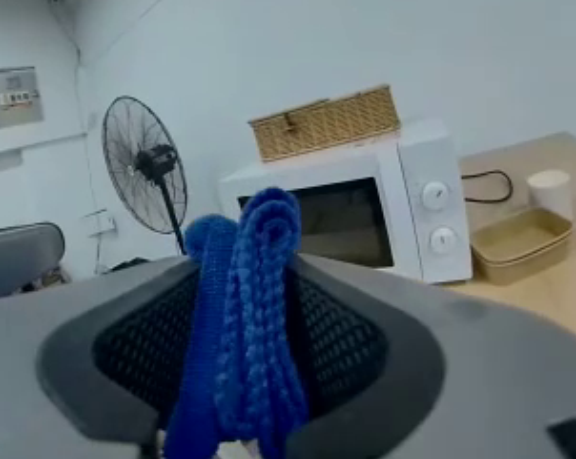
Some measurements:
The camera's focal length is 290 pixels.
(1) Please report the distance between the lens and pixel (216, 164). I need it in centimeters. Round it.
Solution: 181 cm.
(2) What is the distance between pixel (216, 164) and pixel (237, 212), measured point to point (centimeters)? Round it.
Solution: 130 cm.
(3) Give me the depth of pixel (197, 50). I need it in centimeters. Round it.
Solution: 150 cm.
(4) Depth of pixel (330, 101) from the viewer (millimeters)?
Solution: 545 mm.
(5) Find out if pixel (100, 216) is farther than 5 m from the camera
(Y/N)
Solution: N.
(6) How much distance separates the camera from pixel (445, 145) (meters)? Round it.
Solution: 0.40 m.
